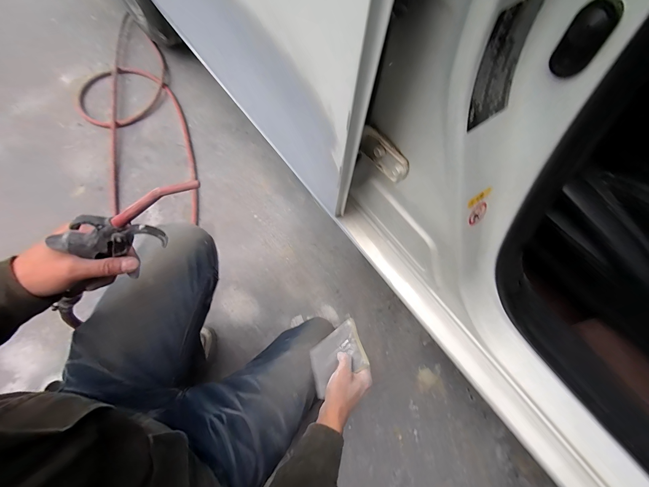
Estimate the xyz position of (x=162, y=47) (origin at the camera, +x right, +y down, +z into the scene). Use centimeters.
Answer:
(-59.6, -72.3, 101.0)

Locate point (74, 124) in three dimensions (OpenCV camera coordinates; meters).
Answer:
(-0.824, -0.393, 0.905)

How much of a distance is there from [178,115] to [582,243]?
1147 mm

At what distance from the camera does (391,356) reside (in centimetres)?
75.2

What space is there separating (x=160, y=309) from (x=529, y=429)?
0.67m

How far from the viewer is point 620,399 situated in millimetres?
475

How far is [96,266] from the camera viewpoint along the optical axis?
29.6 cm

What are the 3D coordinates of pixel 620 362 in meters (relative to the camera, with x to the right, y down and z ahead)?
(0.511, 0.206, 0.474)

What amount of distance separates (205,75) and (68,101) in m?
0.47

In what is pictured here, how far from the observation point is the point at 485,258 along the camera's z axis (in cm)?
38.0

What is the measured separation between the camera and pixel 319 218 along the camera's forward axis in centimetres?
86.0

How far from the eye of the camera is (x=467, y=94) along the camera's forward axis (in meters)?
0.21

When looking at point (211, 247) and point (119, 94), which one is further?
point (119, 94)

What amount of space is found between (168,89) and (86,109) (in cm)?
28.3

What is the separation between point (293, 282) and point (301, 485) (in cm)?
49.8

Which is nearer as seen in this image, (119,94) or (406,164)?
(406,164)

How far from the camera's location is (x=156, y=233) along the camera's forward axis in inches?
11.92

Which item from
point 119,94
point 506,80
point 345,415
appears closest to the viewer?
point 506,80

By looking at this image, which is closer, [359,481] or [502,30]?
[502,30]

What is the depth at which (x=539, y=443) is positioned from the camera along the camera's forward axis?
1.591ft

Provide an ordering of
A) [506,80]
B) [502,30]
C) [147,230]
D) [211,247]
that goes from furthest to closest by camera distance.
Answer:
[211,247] → [147,230] → [506,80] → [502,30]

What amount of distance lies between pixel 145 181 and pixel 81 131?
0.30 meters

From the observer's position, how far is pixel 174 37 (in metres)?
0.90
